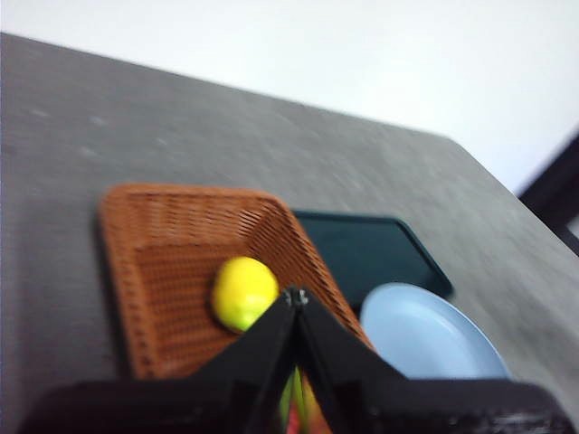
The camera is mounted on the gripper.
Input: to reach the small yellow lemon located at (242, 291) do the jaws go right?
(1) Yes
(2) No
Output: (2)
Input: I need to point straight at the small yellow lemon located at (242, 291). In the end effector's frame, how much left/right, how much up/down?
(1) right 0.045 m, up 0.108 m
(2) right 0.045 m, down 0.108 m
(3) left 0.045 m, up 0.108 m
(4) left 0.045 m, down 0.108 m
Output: (4)
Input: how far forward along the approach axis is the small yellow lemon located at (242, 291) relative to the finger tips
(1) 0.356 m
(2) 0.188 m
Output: (2)
